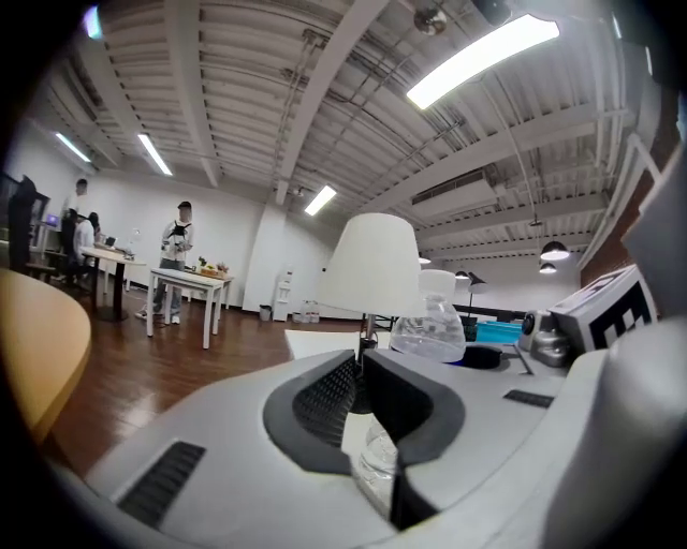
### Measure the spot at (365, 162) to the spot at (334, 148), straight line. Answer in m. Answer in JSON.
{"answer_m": 0.52}

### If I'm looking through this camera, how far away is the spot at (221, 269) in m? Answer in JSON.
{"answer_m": 2.65}

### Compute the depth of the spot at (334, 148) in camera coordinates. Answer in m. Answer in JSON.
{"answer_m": 2.04}

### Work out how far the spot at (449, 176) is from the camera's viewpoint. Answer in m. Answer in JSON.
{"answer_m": 1.81}

